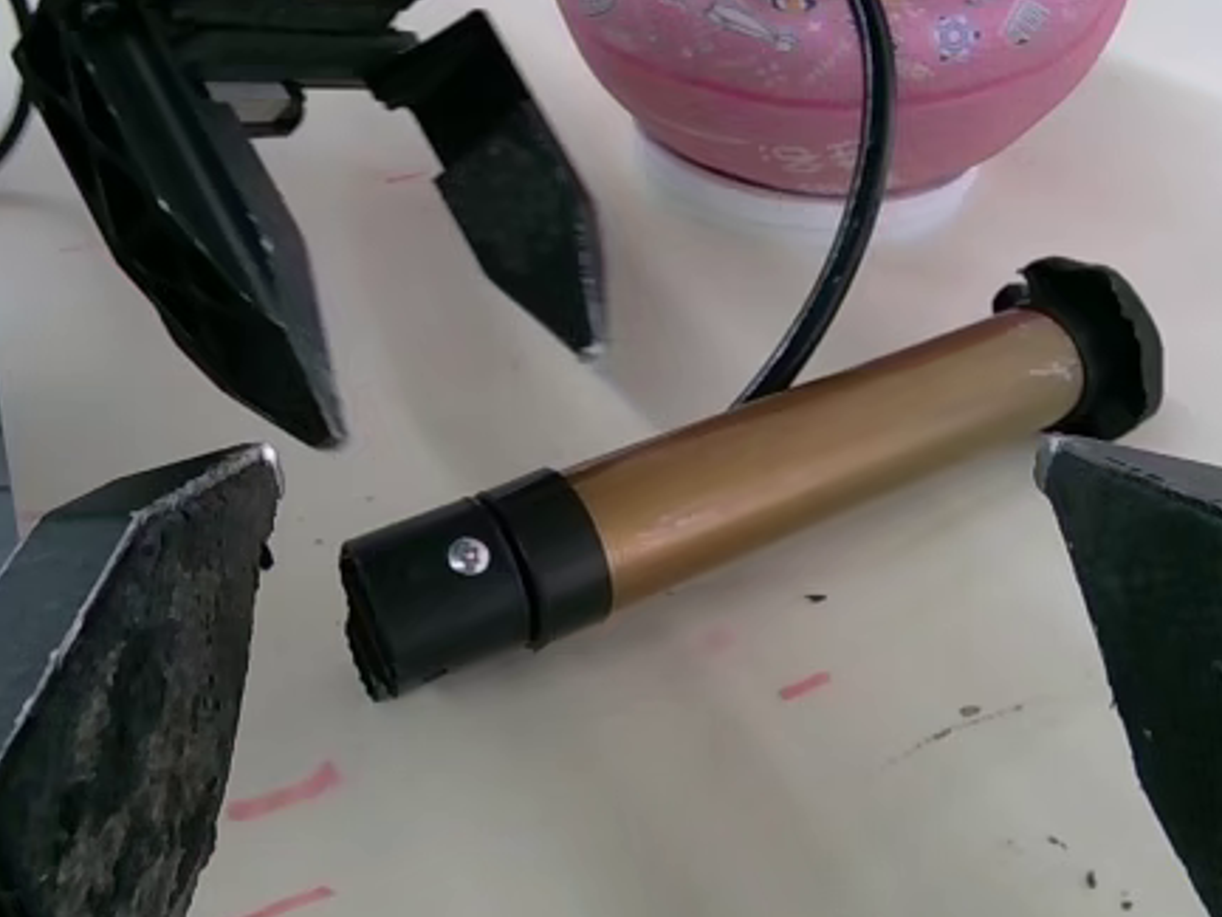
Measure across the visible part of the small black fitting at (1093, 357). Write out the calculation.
Real size ~ 4.4 cm
Endpoints: (1048, 259), (1127, 430)
Size in the image = sqrt((1127 - 1048)**2 + (430 - 259)**2) = 188 px
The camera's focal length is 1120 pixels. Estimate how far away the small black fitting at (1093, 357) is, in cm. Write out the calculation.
Distance = focal length * real size / size in the image = 1120 * 4.4 / 188 = 26.2 cm
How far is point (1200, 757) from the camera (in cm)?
7.8
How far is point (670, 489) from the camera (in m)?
0.22
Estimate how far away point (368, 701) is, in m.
0.22
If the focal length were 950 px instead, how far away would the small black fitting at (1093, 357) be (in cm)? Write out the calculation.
Distance = focal length * real size / size in the image = 950 * 4.4 / 188 = 22.2 cm
